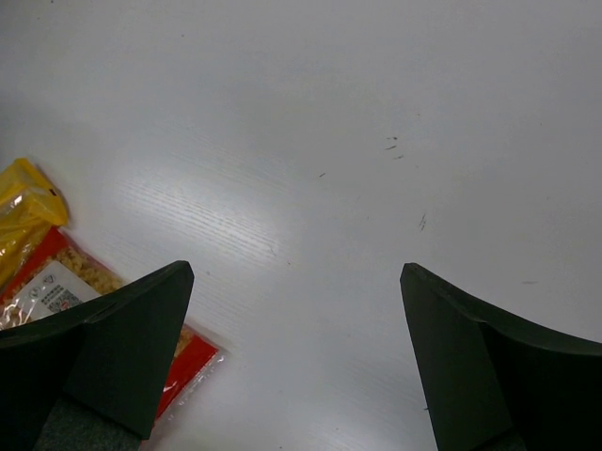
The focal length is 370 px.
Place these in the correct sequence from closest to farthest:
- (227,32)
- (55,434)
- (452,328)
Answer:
1. (55,434)
2. (452,328)
3. (227,32)

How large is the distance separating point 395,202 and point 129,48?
0.370m

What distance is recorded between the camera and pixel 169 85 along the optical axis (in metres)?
0.434

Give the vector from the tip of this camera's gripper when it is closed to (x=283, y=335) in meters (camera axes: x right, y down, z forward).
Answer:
(-0.020, 0.096, 0.226)

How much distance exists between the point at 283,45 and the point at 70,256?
33.4cm

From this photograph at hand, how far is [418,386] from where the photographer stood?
1.182 feet

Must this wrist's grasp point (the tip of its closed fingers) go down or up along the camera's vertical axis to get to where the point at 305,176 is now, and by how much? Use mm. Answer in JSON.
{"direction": "up", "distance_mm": 70}

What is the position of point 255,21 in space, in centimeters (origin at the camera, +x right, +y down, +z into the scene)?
(-6.5, -24.4, 44.3)

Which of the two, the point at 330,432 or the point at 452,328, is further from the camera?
the point at 330,432

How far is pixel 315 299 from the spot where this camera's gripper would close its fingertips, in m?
0.239

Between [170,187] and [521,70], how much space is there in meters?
0.416

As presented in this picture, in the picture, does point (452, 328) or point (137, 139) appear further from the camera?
point (137, 139)

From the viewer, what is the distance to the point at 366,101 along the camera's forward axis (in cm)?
41.6

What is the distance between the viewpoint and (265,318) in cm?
37.9

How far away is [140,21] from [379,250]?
40.2 centimetres

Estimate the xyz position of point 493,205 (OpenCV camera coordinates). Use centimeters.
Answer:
(19.4, -1.8, 38.8)

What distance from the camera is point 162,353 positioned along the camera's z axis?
0.399ft

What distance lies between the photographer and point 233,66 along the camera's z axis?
1.423ft

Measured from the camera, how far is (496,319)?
0.285 feet

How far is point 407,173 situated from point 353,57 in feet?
0.498

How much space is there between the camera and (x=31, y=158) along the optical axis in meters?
0.427

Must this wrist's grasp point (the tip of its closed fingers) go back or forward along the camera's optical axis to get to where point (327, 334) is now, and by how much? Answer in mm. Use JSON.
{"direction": "forward", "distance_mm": 224}

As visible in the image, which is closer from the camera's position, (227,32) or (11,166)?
(11,166)

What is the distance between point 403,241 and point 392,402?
6.27 inches

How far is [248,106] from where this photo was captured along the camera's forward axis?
0.423 m

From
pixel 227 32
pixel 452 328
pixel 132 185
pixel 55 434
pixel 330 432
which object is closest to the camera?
pixel 55 434

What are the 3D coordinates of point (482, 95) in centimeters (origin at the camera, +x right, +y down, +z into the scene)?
(19.3, -14.3, 41.0)
